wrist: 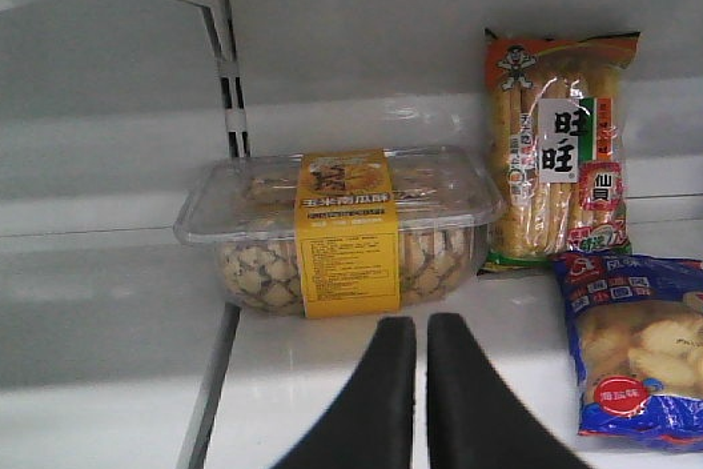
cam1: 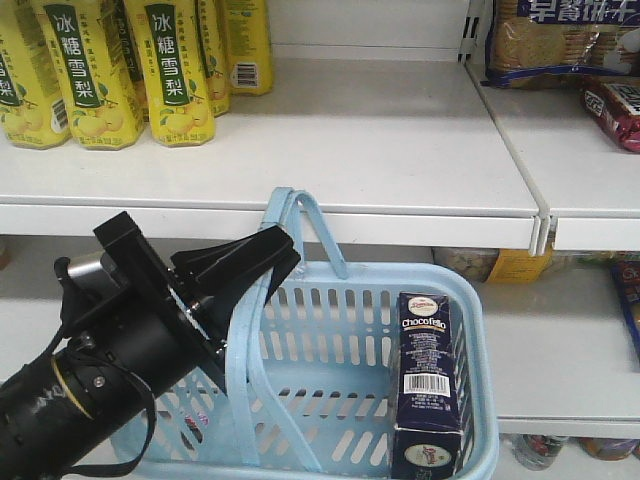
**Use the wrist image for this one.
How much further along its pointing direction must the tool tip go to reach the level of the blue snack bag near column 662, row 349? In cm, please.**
Around 24.8 cm.

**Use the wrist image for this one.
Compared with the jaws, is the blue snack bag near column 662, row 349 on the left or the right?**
Right.

